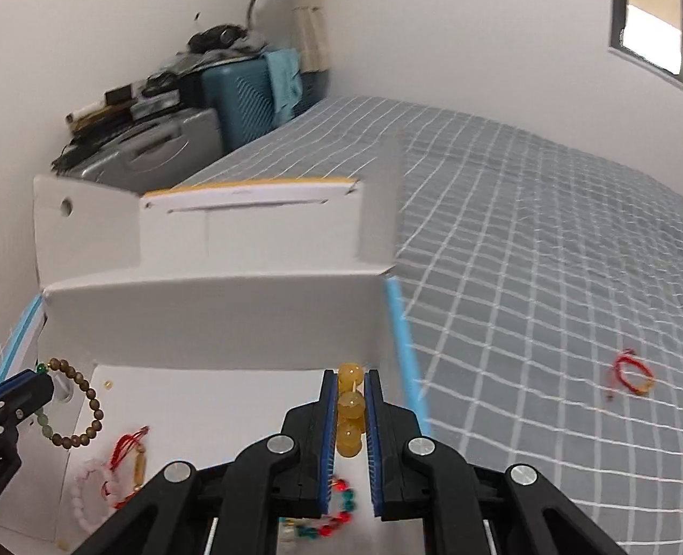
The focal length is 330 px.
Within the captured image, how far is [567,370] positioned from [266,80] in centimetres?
103.8

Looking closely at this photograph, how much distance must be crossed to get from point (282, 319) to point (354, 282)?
0.227ft

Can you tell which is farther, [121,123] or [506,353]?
[121,123]

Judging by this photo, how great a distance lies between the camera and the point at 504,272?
441 mm

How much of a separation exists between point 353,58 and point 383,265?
3.654ft

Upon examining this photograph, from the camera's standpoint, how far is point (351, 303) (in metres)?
0.254

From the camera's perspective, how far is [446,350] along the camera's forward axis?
0.327m

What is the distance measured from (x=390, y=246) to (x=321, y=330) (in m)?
0.090

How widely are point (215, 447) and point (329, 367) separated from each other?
13.3cm

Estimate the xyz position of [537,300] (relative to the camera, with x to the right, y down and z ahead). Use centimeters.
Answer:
(26.6, 2.7, 39.3)

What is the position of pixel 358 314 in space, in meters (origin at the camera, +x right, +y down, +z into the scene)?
(0.014, 0.029, 0.262)

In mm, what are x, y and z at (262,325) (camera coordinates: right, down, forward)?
(-65, 39, 267)

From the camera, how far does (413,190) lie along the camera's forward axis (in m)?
0.643

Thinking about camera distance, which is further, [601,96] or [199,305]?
[601,96]

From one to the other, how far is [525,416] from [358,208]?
338 millimetres

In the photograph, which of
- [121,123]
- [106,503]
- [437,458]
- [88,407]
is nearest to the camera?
[437,458]

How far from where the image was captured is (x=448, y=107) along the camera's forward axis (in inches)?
38.57

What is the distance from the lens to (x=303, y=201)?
17.91 inches

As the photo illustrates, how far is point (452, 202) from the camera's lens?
609 millimetres

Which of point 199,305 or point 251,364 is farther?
point 251,364

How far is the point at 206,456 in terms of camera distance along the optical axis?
0.239 meters

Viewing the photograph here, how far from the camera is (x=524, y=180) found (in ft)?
2.288

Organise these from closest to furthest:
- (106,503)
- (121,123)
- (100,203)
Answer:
(106,503), (100,203), (121,123)
